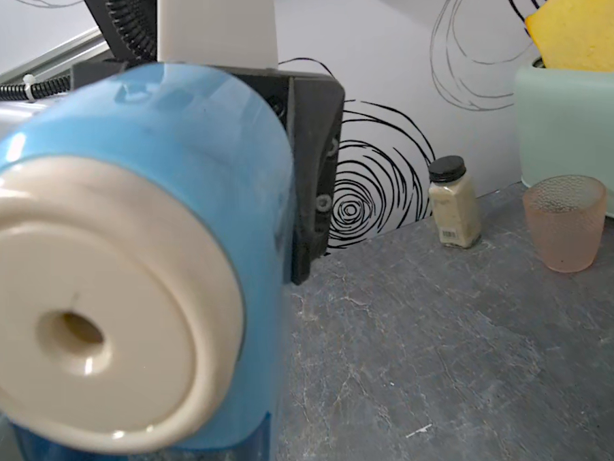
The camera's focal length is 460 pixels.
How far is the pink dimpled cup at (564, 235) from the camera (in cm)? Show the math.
Real span ≈ 9.7 cm
Opposite edges: (564, 176), (564, 272)
Span in the image = 272 - 176 = 96 px
Distance from the camera = focal length · real span / span in the image = 460 · 9.7 / 96 = 46.5 cm
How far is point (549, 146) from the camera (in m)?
0.548
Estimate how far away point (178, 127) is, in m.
0.070
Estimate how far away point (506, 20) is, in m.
0.639
